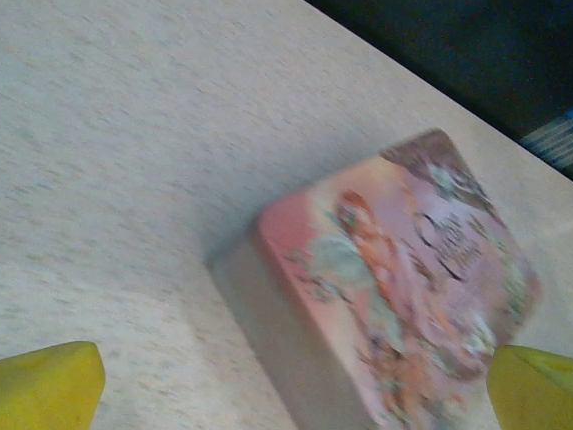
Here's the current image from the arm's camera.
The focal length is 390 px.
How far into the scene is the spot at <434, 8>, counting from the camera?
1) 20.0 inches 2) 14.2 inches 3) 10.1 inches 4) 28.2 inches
1)
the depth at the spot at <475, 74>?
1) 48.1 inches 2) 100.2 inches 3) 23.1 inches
3)
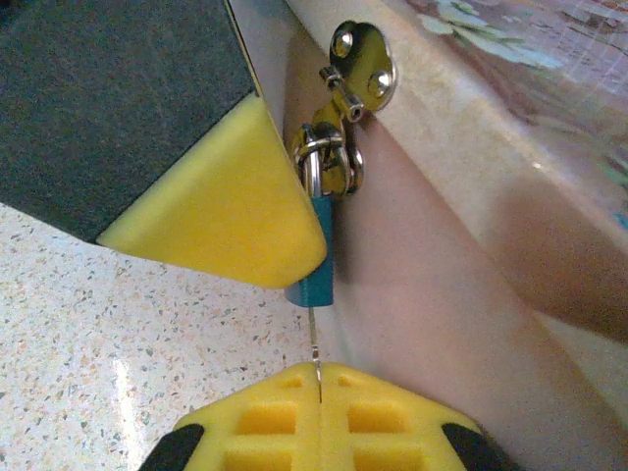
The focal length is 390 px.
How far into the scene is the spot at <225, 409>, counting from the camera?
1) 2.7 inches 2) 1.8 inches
1)
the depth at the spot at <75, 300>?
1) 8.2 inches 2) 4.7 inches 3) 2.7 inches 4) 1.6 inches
1)
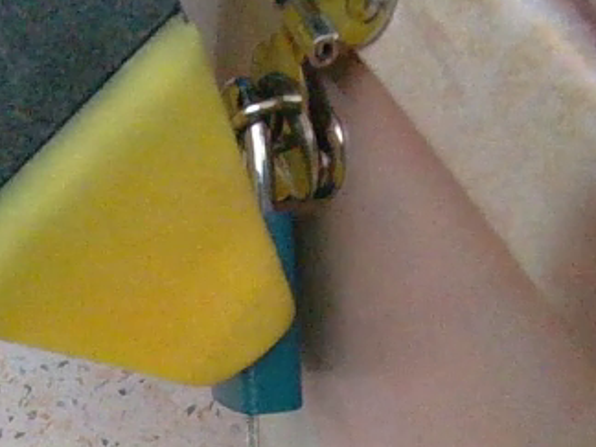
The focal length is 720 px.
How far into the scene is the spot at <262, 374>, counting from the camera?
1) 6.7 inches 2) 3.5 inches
2)
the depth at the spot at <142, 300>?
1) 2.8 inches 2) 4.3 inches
1)
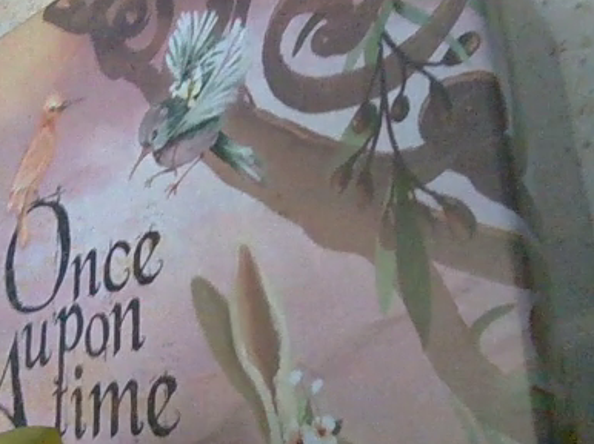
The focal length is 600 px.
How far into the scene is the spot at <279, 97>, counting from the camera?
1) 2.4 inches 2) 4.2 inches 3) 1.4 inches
2)
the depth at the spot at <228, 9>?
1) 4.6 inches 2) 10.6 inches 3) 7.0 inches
1)
